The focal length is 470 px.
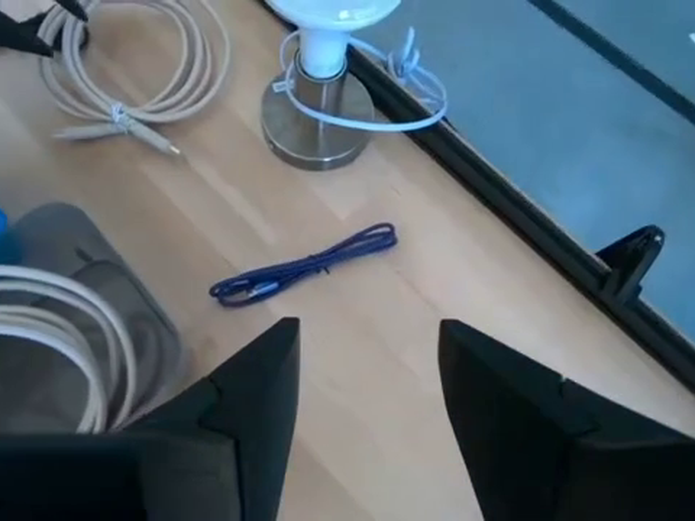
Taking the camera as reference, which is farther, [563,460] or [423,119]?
[423,119]

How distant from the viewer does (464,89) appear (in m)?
1.486

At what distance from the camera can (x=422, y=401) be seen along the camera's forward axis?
35.5 centimetres

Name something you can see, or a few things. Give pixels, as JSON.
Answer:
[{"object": "purple cable", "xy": [304, 264]}]

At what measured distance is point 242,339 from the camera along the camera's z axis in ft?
1.168

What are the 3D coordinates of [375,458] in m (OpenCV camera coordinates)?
(0.020, 0.142, 0.340)

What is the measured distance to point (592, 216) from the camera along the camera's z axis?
4.586ft

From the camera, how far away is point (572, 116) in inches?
59.00

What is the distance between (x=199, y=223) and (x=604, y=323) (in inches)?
13.31

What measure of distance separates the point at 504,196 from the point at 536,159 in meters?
1.156

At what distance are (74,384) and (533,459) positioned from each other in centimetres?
35.1

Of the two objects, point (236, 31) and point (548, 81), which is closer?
point (236, 31)

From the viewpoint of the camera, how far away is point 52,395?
0.328 m

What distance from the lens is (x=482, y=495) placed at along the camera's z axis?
0.282ft

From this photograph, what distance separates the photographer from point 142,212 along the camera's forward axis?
1.241 ft

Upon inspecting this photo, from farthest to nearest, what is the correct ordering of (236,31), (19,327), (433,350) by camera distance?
(236,31)
(433,350)
(19,327)

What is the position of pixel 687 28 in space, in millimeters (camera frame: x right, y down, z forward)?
(1176, -806, 1663)

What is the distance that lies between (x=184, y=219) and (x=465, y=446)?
1.098ft
